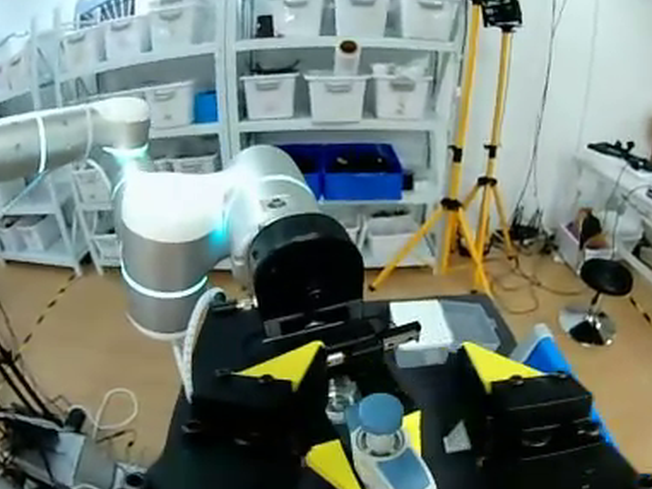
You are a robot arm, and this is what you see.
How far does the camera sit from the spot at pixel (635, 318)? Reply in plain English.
The spot at pixel (635, 318) lies at roughly 5.2 feet from the camera.
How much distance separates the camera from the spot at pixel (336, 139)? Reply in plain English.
Along the camera's viewing axis, the spot at pixel (336, 139) is 7.6 feet out.
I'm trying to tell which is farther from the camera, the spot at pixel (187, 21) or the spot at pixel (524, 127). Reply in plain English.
Of the spot at pixel (187, 21) and the spot at pixel (524, 127), the more distant from the viewpoint is the spot at pixel (524, 127).
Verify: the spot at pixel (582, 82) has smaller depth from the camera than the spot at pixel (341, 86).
No.
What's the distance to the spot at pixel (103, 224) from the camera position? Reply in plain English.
The spot at pixel (103, 224) sits 7.4 feet from the camera.
